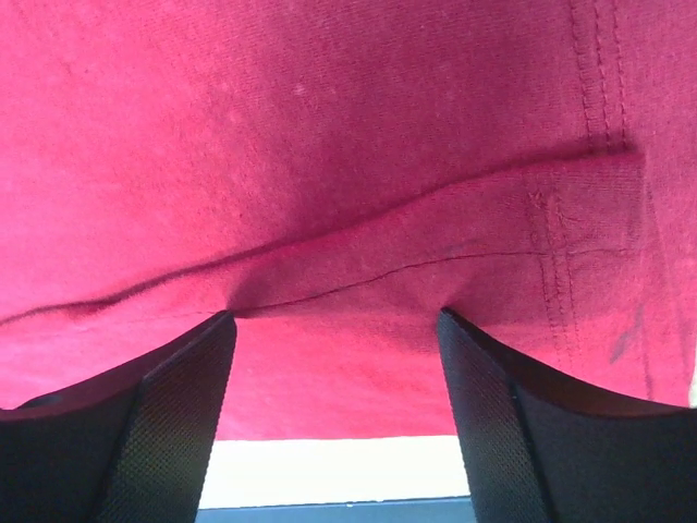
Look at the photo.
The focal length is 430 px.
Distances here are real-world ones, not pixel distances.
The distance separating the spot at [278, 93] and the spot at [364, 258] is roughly 53 mm.
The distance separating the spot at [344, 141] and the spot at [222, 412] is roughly 155 mm.
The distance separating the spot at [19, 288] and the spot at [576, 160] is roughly 201 mm.
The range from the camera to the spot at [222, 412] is 207 mm.
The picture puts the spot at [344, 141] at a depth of 109 mm.
